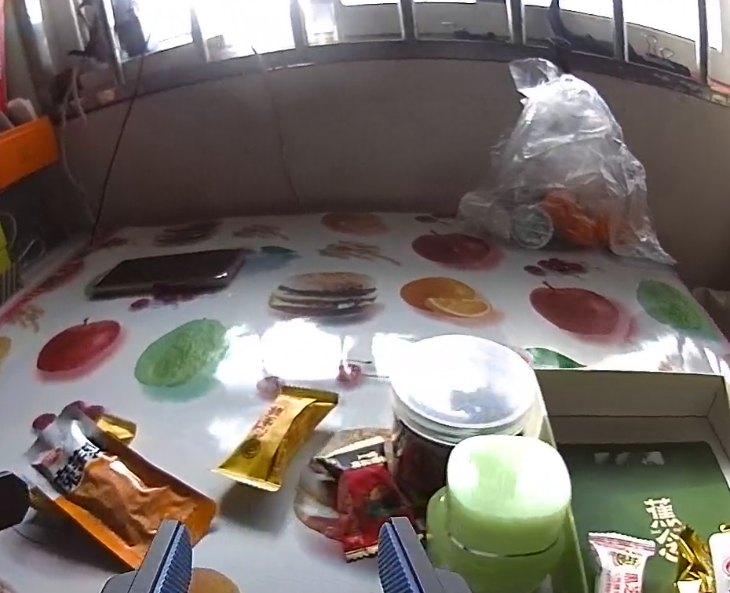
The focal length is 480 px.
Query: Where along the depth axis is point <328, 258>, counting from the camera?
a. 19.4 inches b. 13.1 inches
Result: a.
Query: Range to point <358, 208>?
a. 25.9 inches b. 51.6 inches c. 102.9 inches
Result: a.
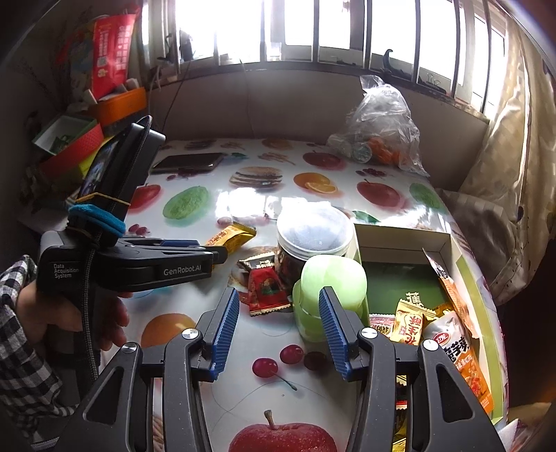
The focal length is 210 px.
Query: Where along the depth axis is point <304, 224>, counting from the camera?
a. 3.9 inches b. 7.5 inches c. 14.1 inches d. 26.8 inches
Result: b.
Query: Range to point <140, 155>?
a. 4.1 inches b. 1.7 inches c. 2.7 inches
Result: a.
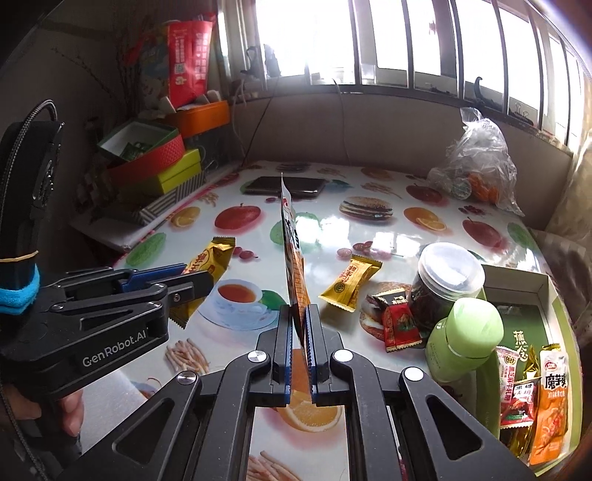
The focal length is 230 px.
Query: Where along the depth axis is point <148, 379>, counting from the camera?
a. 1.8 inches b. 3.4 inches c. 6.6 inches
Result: c.
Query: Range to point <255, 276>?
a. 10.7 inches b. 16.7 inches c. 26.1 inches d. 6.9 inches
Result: a.
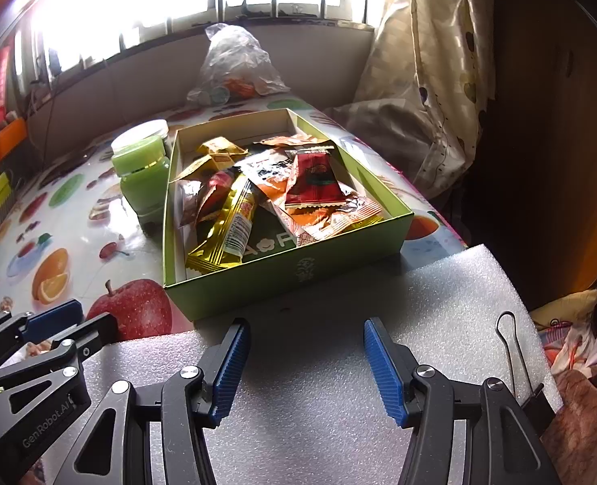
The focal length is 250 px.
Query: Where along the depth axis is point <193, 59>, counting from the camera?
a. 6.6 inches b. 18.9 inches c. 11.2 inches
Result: b.
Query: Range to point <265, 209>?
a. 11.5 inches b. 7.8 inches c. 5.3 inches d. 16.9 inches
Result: b.
